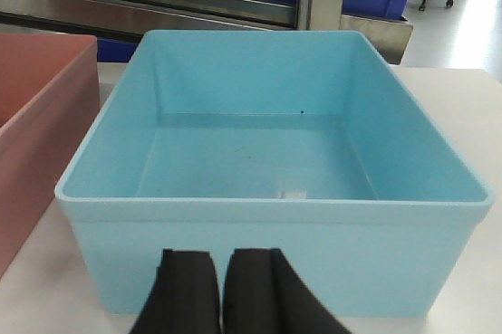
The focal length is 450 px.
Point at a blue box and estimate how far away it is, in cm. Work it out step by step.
Position in the image: (282, 229)
Edge pixels: (66, 169), (479, 176)
Size in pixels = √((479 - 66)² + (176 - 169)²) = 413 px
Physical size ≈ 23.7 cm
Depth = focal length · physical size / size in pixels = 450 · 23.7 / 413 = 25.8 cm
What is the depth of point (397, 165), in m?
0.36
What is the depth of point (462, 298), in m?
0.32
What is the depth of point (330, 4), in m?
0.57
